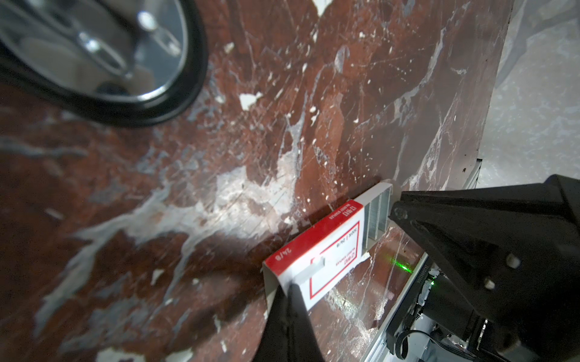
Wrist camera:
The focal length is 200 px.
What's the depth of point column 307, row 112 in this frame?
approximately 3.5 inches
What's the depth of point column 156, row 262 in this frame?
approximately 2.5 inches
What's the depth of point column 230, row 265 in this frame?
approximately 3.2 inches
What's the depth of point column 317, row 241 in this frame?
approximately 3.9 inches
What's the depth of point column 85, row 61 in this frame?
approximately 1.5 inches
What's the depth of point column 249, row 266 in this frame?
approximately 3.5 inches
